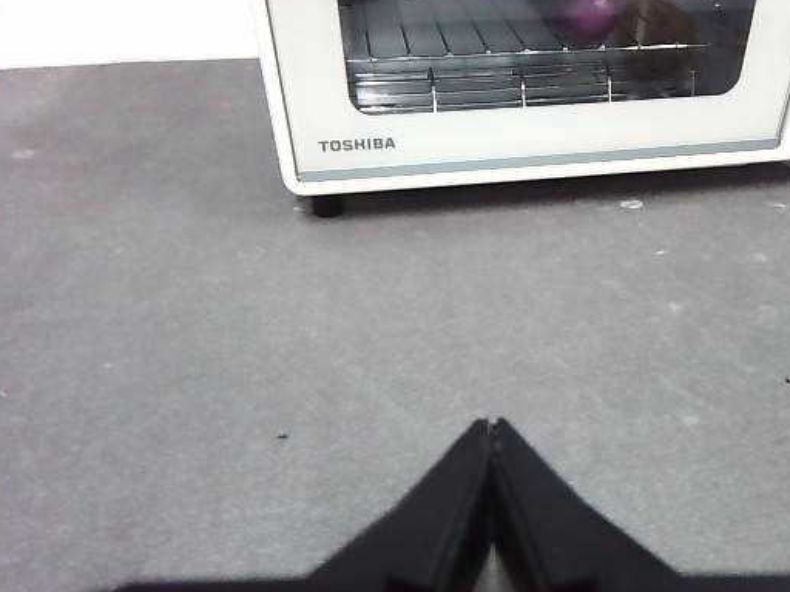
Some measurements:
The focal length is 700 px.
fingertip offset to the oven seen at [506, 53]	Right: 8 millimeters; up: 64 millimeters; forward: 296 millimeters.
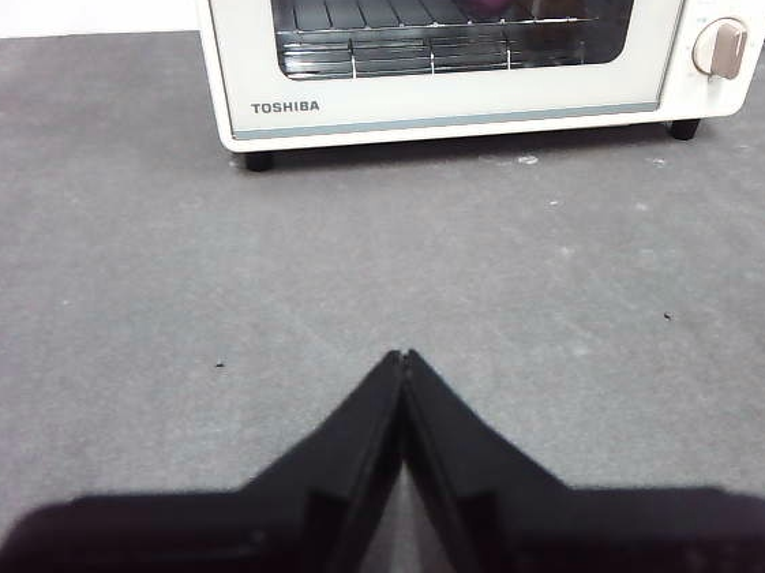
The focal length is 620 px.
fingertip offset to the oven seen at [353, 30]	Left: 30 millimeters; up: 62 millimeters; forward: 288 millimeters.
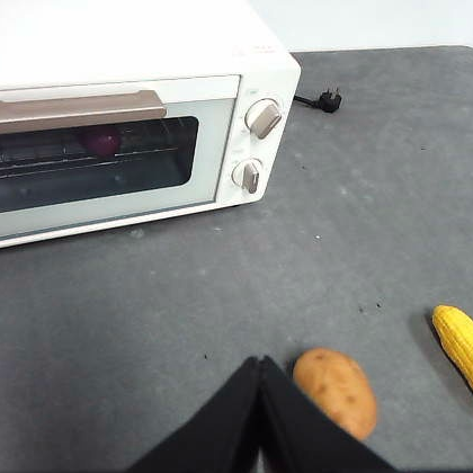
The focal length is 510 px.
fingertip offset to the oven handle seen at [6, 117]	Left: 182 millimeters; up: 45 millimeters; forward: 278 millimeters.
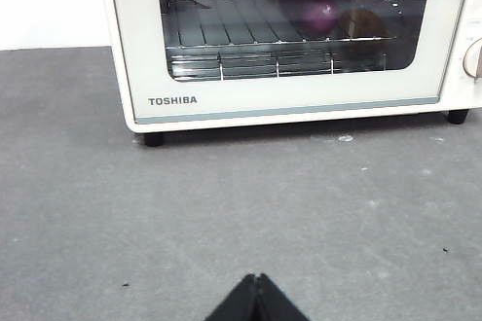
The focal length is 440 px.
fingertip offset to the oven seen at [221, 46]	Left: 30 millimeters; up: 62 millimeters; forward: 289 millimeters.
